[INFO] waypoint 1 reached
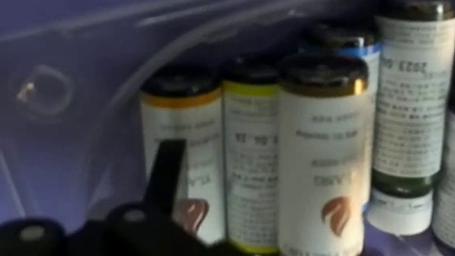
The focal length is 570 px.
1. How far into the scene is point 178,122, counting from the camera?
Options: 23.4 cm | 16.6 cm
16.6 cm
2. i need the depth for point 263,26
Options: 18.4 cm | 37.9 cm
18.4 cm
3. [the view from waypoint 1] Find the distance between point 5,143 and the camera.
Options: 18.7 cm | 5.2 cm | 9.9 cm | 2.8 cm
18.7 cm
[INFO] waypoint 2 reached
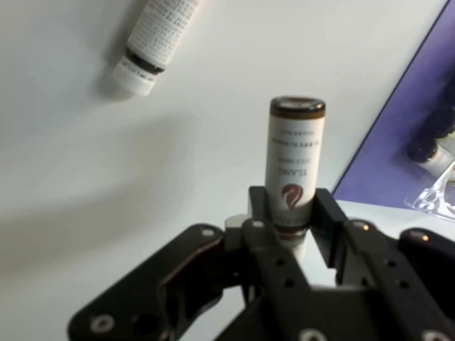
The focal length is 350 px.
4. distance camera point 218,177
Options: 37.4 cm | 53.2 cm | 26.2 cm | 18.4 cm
26.2 cm
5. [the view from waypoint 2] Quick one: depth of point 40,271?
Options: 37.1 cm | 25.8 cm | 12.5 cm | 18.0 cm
25.8 cm
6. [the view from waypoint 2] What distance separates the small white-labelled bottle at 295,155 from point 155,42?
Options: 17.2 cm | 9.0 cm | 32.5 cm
9.0 cm
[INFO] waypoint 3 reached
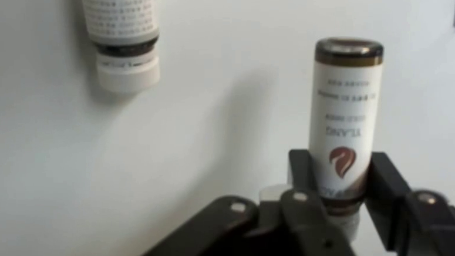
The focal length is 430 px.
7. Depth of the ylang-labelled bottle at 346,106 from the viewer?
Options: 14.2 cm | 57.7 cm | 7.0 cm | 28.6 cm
14.2 cm
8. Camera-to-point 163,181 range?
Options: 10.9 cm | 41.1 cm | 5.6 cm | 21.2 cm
21.2 cm
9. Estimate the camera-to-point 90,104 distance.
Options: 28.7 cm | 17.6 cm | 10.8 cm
17.6 cm
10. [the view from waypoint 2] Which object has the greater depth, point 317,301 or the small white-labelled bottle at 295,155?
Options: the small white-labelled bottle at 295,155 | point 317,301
the small white-labelled bottle at 295,155
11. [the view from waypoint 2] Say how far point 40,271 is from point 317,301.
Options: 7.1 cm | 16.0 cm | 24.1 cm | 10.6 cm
24.1 cm
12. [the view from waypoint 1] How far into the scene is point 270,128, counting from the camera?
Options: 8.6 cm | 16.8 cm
16.8 cm
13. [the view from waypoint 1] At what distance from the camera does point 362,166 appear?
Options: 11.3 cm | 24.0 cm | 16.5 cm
16.5 cm
